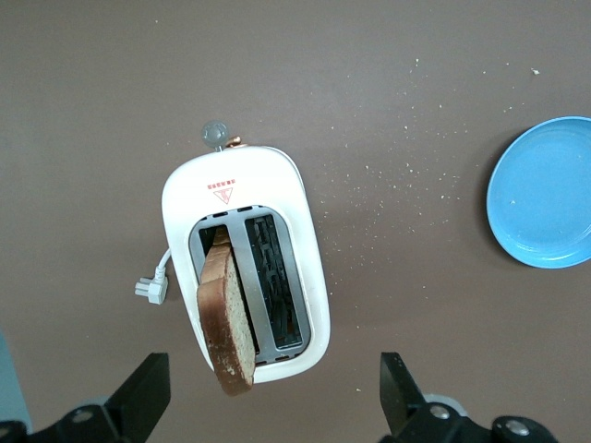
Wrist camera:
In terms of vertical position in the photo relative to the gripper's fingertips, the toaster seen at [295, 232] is further up.
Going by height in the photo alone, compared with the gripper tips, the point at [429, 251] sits higher.
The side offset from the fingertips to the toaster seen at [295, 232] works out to 8 millimeters right.
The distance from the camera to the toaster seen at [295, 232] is 314 millimeters.
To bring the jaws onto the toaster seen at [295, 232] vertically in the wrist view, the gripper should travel 43 millimeters up.
